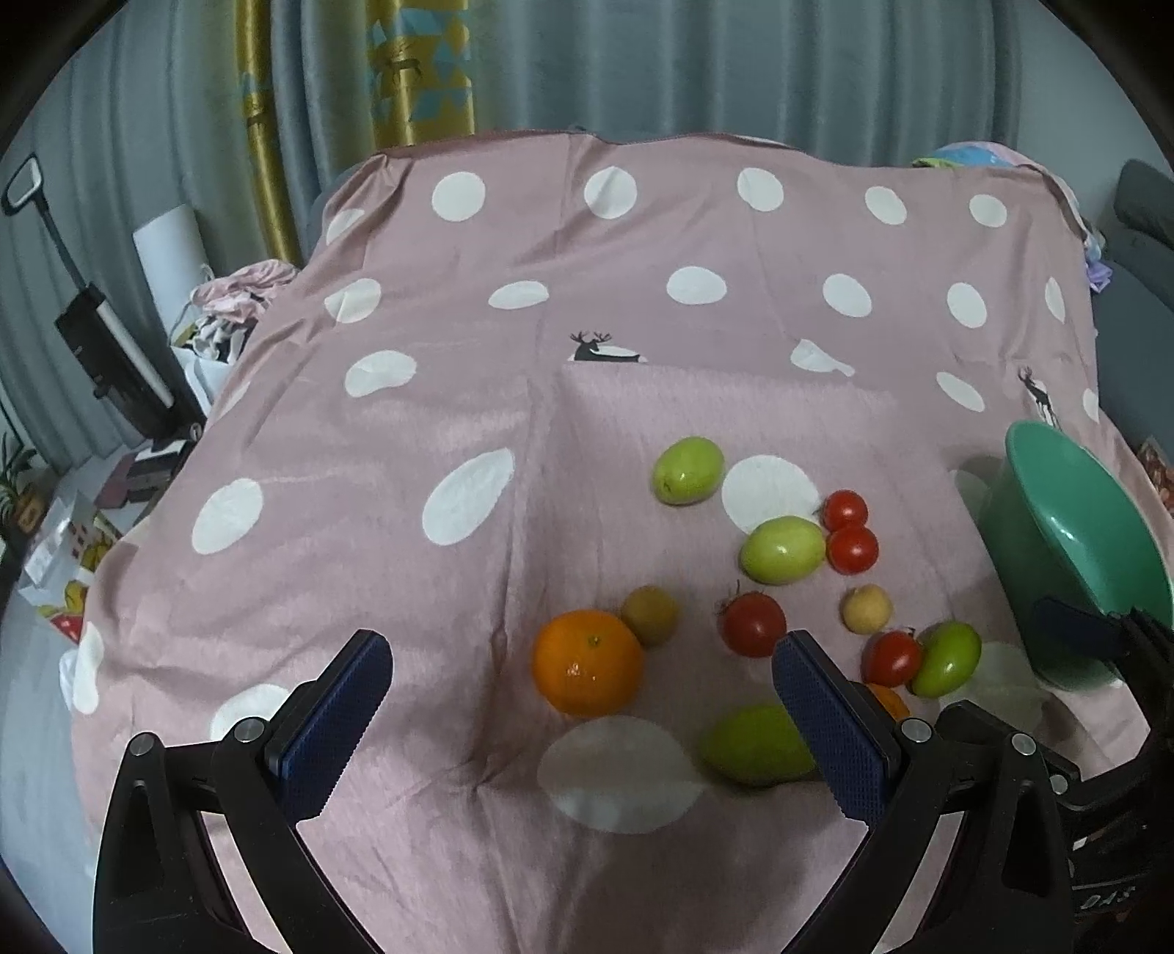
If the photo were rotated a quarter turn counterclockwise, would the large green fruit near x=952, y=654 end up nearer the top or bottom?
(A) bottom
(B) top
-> (B) top
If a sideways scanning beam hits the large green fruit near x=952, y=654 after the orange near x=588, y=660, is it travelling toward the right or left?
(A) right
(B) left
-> (A) right
